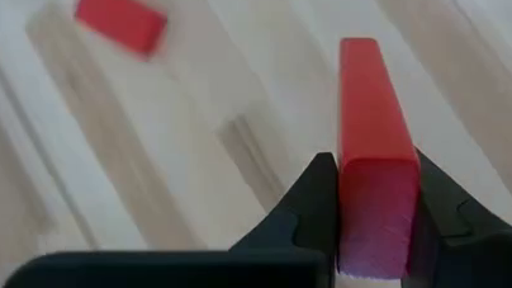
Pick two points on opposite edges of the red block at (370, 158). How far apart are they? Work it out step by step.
Physical size ≈ 1.4 cm
Opposite edges: (339, 158), (417, 158)
Size in pixels = 417 - 339 = 78 px
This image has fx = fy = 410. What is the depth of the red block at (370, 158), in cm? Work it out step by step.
Distance = focal length · physical size / size in pixels = 410 · 1.4 / 78 = 7.4 cm
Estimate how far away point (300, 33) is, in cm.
25.1
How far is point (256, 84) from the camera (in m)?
0.259
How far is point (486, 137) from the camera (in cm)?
22.5
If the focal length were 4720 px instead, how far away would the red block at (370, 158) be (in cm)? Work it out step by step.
Distance = focal length · physical size / size in pixels = 4720 · 1.4 / 78 = 84.7 cm
